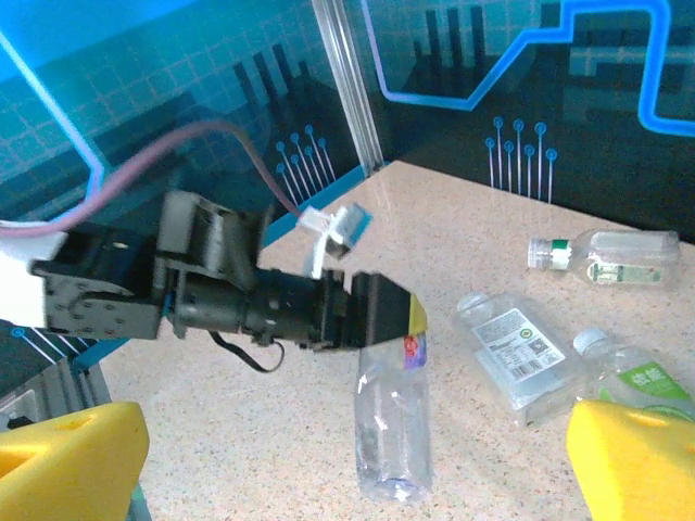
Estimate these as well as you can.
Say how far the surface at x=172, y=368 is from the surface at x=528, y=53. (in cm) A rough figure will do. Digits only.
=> 69
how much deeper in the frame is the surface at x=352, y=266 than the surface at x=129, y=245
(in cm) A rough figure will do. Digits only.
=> 40
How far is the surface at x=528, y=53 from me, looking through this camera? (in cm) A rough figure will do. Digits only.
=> 58
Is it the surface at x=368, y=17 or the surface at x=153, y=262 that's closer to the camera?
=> surface at x=153, y=262
